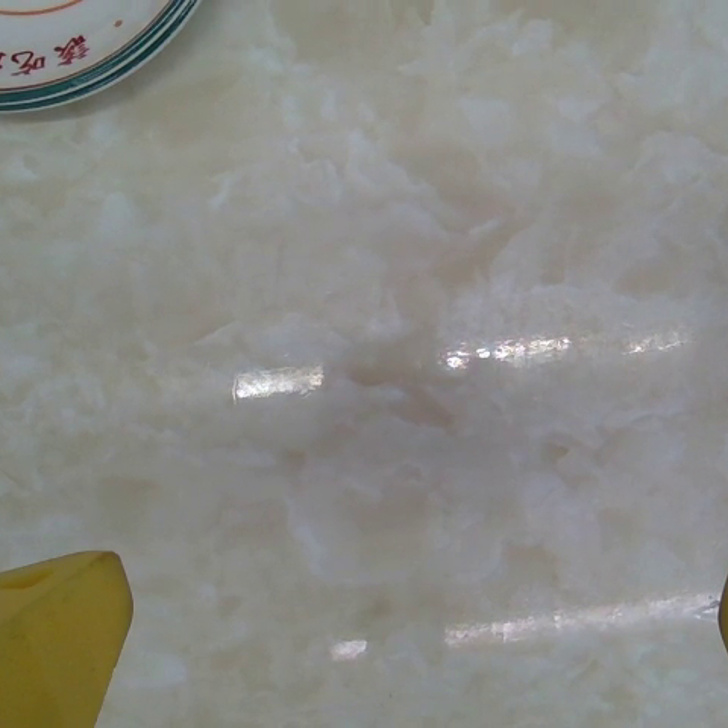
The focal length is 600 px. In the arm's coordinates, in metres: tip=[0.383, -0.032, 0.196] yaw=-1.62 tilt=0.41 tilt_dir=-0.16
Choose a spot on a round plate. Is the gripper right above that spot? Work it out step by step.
Round plate: at (8, 46)
Going straight down, the gripper lands at: (406, 423)
Gap right in the image ≈ -0.164 m
Gap up in the image ≈ 0.159 m
Image right, in the arm's axes = (cos(yaw), sin(yaw)) = (cos(-1.62), sin(-1.62)) = (-0.049, -0.999)
Image up, in the arm's axes = (-sin(yaw), cos(yaw)) = (0.999, -0.049)
Move = gap right × image right + gap up × image up = -0.164 × (-0.049, -0.999) + 0.159 × (0.999, -0.049) = (0.167, 0.156) m
Goal = tip + move = (0.383, -0.032) + (0.167, 0.156) = (0.550, 0.124) m
Length of the move = √(0.167² + 0.156²) = 0.229 m
Lined up (within 0.02 m)? 0.229 ≥ 0.02, so no
